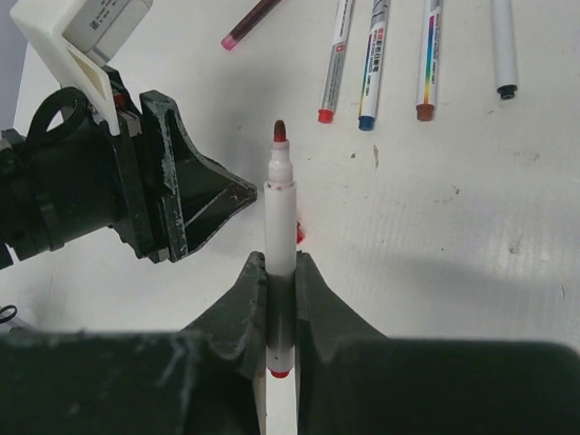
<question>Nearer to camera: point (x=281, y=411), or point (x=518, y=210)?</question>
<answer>Going with point (x=518, y=210).</answer>
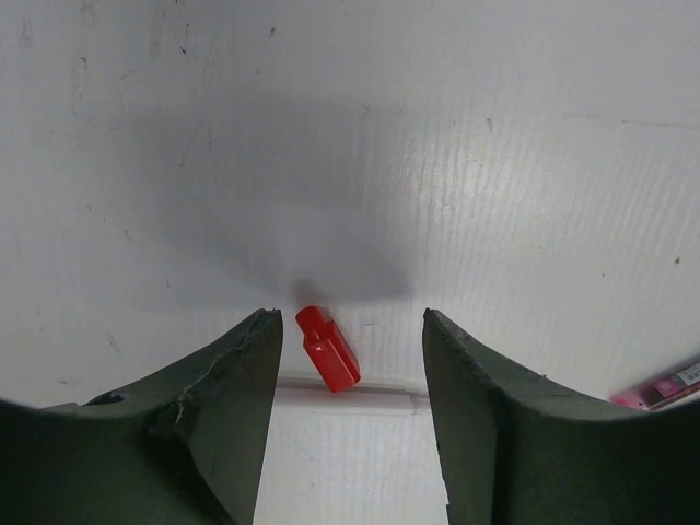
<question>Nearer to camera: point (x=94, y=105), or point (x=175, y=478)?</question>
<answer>Going with point (x=175, y=478).</answer>
